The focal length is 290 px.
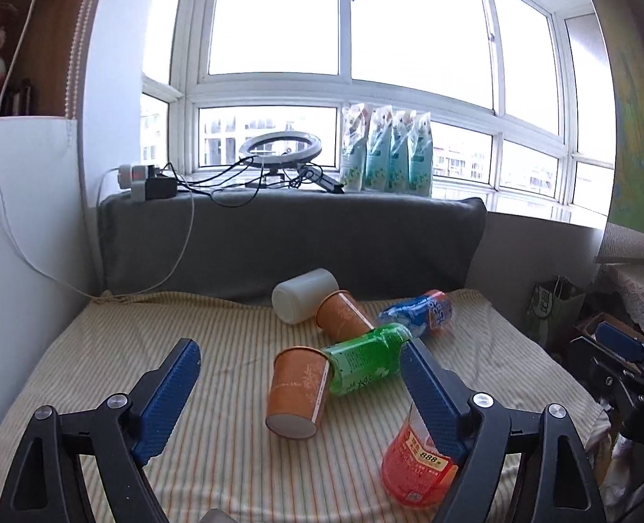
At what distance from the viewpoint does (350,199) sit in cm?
53.9

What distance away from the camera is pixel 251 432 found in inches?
10.35

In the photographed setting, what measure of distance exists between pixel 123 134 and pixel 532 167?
203.1 centimetres

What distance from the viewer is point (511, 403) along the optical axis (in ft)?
0.954

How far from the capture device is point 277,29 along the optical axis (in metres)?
0.992

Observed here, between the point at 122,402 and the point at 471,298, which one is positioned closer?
the point at 122,402

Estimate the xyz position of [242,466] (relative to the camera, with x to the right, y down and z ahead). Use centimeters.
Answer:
(-7.3, 19.8, 22.0)

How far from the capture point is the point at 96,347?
0.338 m

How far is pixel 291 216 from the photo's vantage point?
524 millimetres

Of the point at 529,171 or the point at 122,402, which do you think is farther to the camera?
the point at 529,171

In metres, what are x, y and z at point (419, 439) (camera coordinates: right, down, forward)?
(0.074, 0.129, 0.175)

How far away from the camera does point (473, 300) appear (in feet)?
1.804

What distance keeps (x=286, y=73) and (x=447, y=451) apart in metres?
1.340

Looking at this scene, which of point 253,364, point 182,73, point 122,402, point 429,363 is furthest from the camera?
point 182,73

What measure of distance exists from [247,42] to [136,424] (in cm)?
142.5

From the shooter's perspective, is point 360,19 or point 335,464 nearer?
point 335,464

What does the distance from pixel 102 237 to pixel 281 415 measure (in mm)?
515

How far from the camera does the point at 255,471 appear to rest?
216mm

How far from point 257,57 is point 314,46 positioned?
265mm

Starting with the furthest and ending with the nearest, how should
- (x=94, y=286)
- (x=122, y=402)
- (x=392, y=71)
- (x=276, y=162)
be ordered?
(x=392, y=71) > (x=276, y=162) > (x=94, y=286) > (x=122, y=402)

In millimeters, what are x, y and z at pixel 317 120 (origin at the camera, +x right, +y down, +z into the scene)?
(-12, -647, 1215)

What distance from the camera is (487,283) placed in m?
0.659

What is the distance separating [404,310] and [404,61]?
131.4 cm
